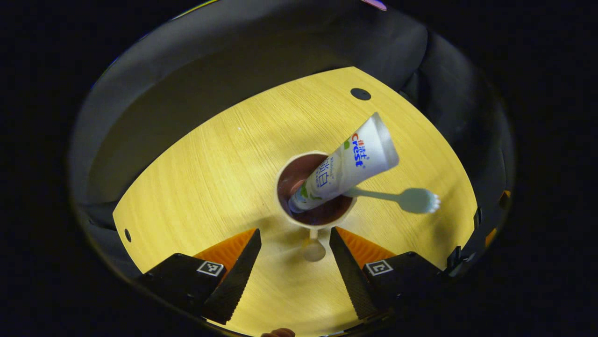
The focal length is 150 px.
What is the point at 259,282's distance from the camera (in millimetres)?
204
